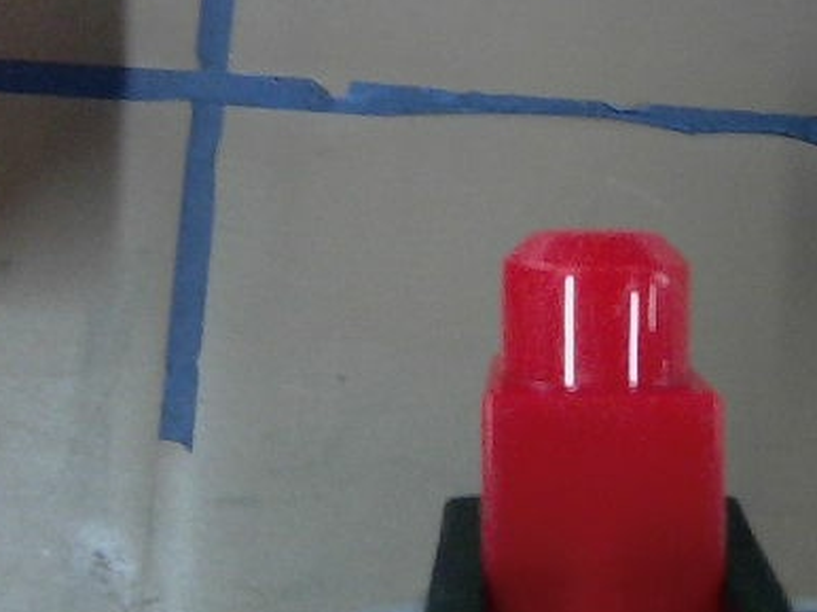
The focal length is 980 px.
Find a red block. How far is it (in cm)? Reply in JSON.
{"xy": [602, 490], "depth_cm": 12.8}
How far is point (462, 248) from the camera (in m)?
0.29
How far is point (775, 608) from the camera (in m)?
0.12
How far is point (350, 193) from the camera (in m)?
0.29
